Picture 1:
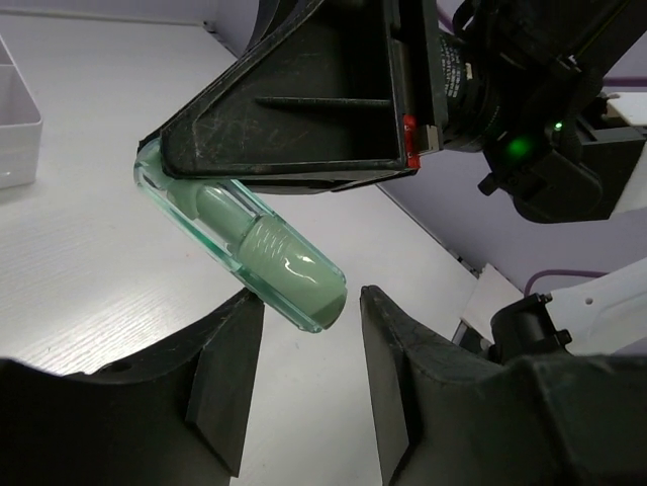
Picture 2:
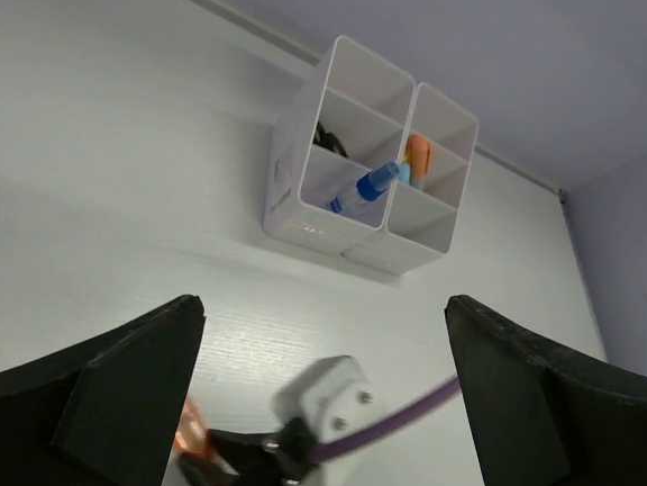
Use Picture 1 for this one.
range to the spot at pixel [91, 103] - 47.1 centimetres
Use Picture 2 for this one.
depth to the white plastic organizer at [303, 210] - 38.3 centimetres
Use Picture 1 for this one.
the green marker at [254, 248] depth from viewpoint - 12.0 centimetres
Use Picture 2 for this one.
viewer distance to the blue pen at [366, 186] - 37.8 centimetres
